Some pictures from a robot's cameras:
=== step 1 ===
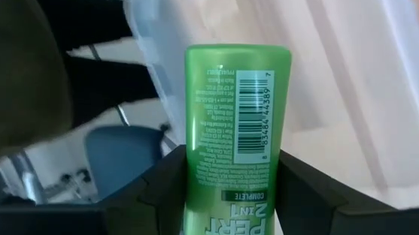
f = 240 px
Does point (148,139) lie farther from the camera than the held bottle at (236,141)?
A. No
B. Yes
B

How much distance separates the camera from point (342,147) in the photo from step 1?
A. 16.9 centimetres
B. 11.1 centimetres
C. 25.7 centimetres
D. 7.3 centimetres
A

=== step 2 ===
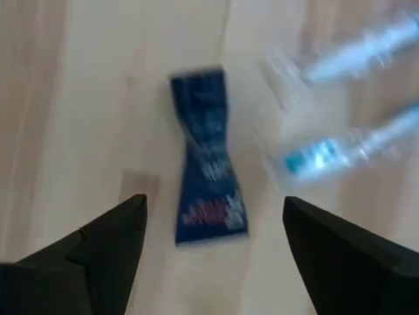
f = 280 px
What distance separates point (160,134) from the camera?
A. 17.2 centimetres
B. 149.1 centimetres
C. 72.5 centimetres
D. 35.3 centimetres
A

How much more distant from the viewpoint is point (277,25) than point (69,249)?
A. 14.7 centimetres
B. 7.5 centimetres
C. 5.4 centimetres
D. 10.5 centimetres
D

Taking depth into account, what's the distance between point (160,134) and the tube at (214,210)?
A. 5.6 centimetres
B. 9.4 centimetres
A

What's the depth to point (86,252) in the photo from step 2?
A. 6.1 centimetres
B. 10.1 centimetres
A

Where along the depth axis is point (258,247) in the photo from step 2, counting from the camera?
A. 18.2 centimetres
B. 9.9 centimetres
A

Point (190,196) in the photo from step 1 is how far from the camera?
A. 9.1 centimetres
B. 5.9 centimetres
A

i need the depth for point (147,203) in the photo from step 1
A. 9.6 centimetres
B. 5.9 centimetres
B

